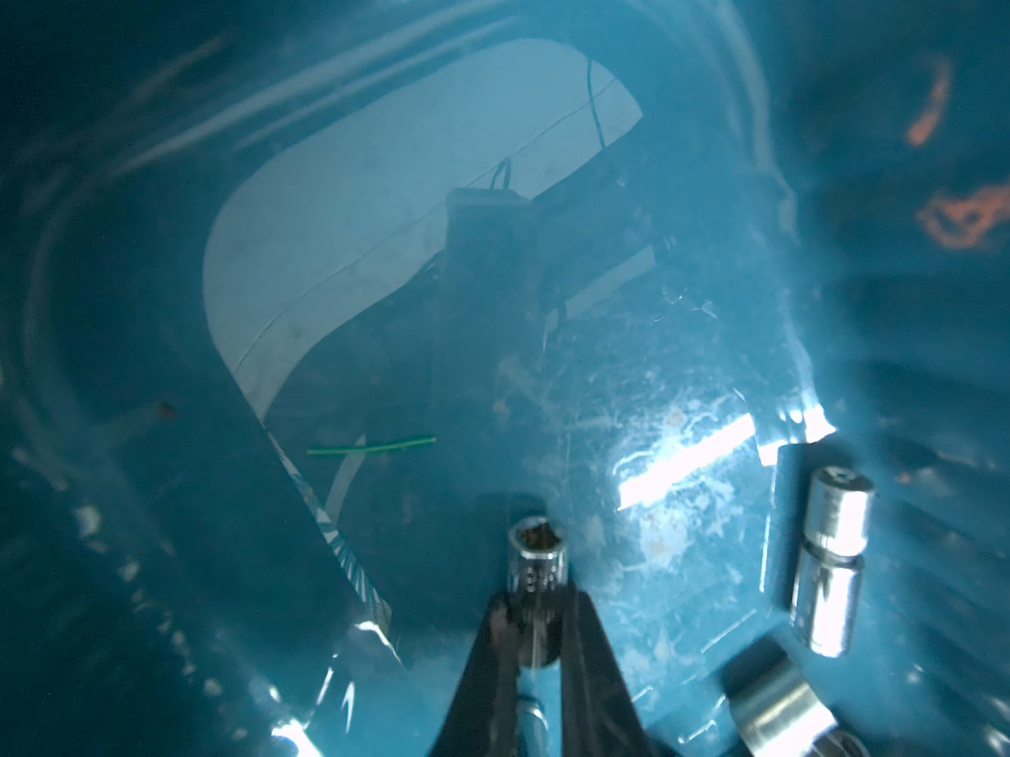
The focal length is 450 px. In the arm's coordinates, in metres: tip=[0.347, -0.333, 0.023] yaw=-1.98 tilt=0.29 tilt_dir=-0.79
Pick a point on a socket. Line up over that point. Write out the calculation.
Socket: pixel (538, 560)
Where the gripper would land: (539, 610)
Offset right in the picture ~ -0.001 m
Offset up in the picture ~ 0.017 m
Picture right, in the arm's axes = (cos(yaw), sin(yaw)) = (cos(-1.98), sin(-1.98)) = (-0.398, -0.917)
Picture up, in the arm's axes = (-sin(yaw), cos(yaw)) = (0.917, -0.398)
Move = offset right * picture right + offset up * picture up = -0.001 * (-0.398, -0.917) + 0.017 * (0.917, -0.398) = (0.016, -0.006) m
New position = tip + move = (0.347, -0.333) + (0.016, -0.006) = (0.363, -0.339) m
Length of the move = sqrt(0.016**2 + (-0.006)**2) = 0.017 m
Lined up before the move (within 0.02 m)? 0.017 < 0.02, so yes
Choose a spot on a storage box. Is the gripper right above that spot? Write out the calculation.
Storage box: pixel (659, 347)
Where the gripper would land: (539, 610)
Offset right in the picture ~ 0.024 m
Offset up in the picture ~ 0.053 m
Picture right, in the arm's axes = (cos(yaw), sin(yaw)) = (cos(-1.98), sin(-1.98)) = (-0.398, -0.917)
Picture up, in the arm's axes = (-sin(yaw), cos(yaw)) = (0.917, -0.398)
Move = offset right * picture right + offset up * picture up = 0.024 * (-0.398, -0.917) + 0.053 * (0.917, -0.398) = (0.039, -0.043) m
New position = tip + move = (0.347, -0.333) + (0.039, -0.043) = (0.386, -0.376) m
Length of the move = sqrt(0.039**2 + (-0.043)**2) = 0.058 m
Lined up (within 0.02 m)? 0.058 >= 0.02, so no
